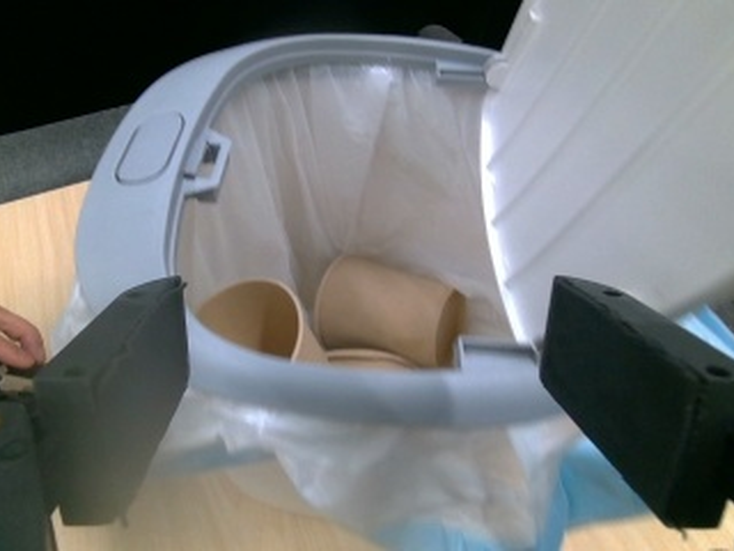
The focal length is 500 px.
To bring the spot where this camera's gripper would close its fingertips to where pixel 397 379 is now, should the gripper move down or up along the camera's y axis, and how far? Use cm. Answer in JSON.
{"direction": "down", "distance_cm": 2.0}

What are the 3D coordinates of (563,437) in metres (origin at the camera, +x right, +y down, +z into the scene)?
(0.053, 0.044, 0.142)

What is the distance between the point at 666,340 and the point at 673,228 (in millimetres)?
63

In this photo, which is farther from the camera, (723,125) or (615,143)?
(615,143)

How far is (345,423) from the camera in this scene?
0.466ft

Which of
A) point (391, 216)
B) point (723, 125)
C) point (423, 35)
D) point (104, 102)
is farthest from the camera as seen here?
point (423, 35)

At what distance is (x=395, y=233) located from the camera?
33.5cm

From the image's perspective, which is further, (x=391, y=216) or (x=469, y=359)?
(x=391, y=216)

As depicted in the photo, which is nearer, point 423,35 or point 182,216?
point 182,216

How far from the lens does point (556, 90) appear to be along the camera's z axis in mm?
193

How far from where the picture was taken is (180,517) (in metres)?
0.330

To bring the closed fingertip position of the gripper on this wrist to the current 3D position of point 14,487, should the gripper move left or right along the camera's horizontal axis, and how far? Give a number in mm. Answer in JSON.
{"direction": "left", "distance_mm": 36}

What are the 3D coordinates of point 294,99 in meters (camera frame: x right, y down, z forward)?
(-0.039, -0.093, 0.260)

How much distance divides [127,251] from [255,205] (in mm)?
133

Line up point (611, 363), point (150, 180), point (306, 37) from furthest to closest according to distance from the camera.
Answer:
point (306, 37)
point (150, 180)
point (611, 363)

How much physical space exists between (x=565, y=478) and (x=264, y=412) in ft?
0.277

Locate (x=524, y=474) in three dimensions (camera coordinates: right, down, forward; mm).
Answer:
(44, 57, 146)

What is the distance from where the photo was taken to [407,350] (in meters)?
0.316

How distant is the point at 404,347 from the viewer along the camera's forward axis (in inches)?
12.43

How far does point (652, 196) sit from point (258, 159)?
0.194 m

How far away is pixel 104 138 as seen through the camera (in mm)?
1472

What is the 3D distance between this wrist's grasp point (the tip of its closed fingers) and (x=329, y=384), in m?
0.034

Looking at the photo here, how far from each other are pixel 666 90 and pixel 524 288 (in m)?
0.075

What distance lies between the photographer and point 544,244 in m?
0.180

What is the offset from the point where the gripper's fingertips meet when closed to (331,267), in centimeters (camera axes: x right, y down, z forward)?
(-2.3, -1.4, 22.6)

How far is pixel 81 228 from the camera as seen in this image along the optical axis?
0.165 meters

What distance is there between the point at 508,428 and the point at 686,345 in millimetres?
77
